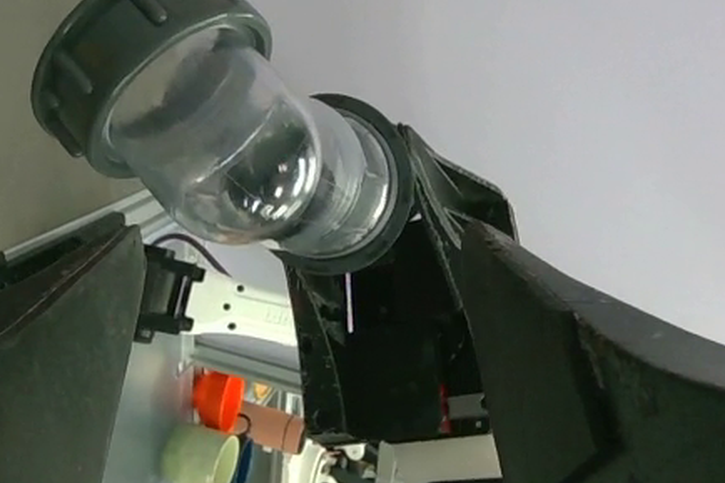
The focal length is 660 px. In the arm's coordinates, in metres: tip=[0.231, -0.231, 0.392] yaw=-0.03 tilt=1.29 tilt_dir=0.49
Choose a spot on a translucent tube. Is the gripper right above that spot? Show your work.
Translucent tube: at (251, 162)
Going straight down, the gripper lands at: (206, 223)
Gap right in the picture ≈ 0.012 m
Gap up in the picture ≈ 0.012 m
Picture right, in the arm's axes = (cos(yaw), sin(yaw)) = (cos(-0.03), sin(-0.03)) = (1.000, -0.030)
Picture up, in the arm's axes = (-sin(yaw), cos(yaw)) = (0.030, 1.000)
Move = gap right * picture right + gap up * picture up = 0.012 * (1.000, -0.030) + 0.012 * (0.030, 1.000) = (0.012, 0.012) m
Target = tip + move = (0.231, -0.231) + (0.012, 0.012) = (0.243, -0.219) m
Distance to move = sqrt(0.012^2 + 0.012^2) = 0.017 m
Lined up (within 0.02 m)? 0.017 < 0.02, so yes
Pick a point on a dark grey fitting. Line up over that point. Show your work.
Dark grey fitting: at (159, 87)
Going straight down, the gripper lands at: (206, 223)
Gap right in the picture ≈ 0.013 m (measured in the arm's xy plane; from this camera angle, the point appears left of the landing spot)
Gap up in the picture ≈ 0.028 m
Picture right, in the arm's axes = (cos(yaw), sin(yaw)) = (cos(-0.03), sin(-0.03)) = (1.000, -0.030)
Picture up, in the arm's axes = (-sin(yaw), cos(yaw)) = (0.030, 1.000)
Move = gap right * picture right + gap up * picture up = 0.013 * (1.000, -0.030) + 0.028 * (0.030, 1.000) = (0.014, 0.028) m
Target = tip + move = (0.231, -0.231) + (0.014, 0.028) = (0.245, -0.203) m
Distance to move = sqrt(0.014^2 + 0.028^2) = 0.031 m
Already lined up (within 0.02 m)? 0.031 >= 0.02, so no
